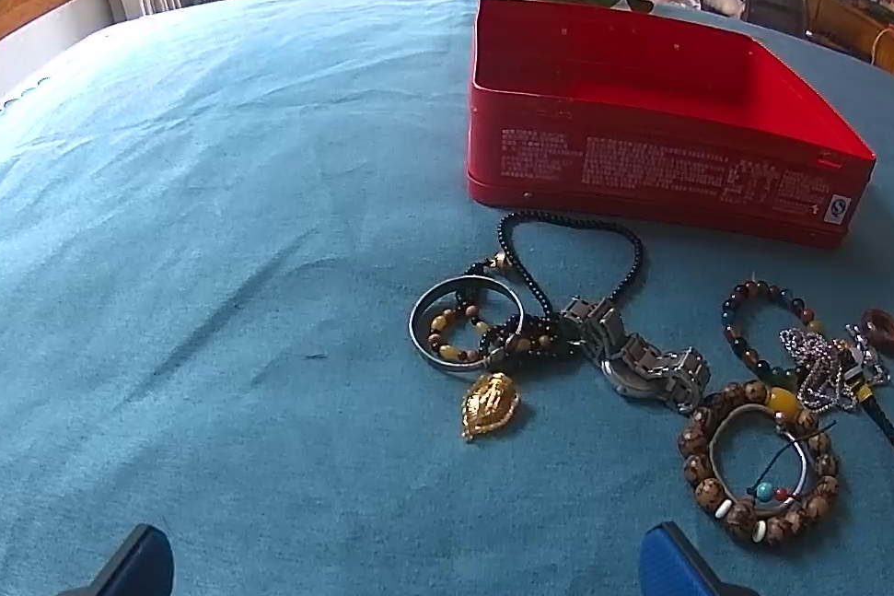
Shove the gold pendant toward the metal watch: does it go right or left in this picture?
A) left B) right
B

Picture this frame reflected across its horizontal center line. On which side of the gold pendant, left or right, does the metal watch land?
A) left B) right
B

